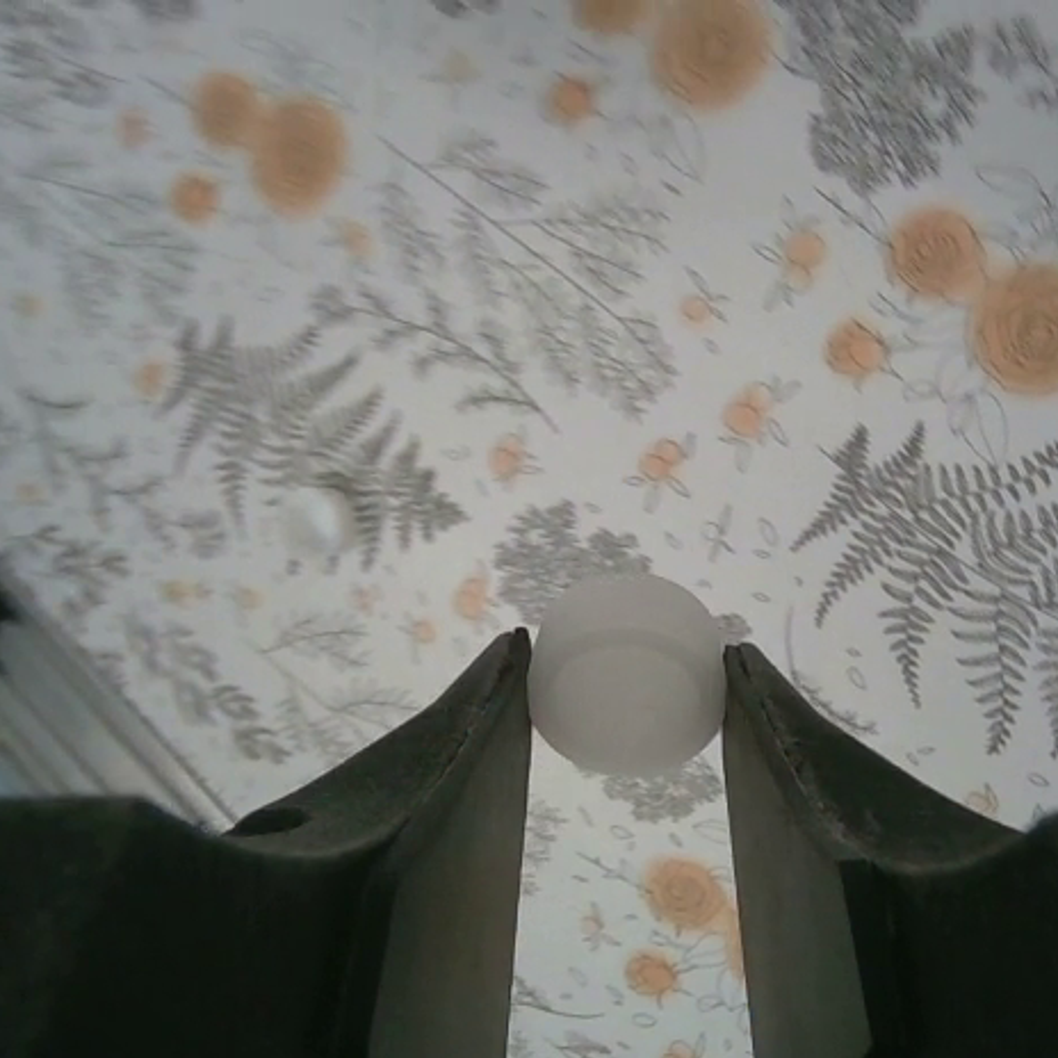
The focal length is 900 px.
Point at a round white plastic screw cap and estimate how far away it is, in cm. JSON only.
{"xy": [628, 685], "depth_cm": 13.8}
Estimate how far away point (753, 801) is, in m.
0.110
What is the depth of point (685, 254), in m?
0.318
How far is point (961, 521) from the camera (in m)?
0.299
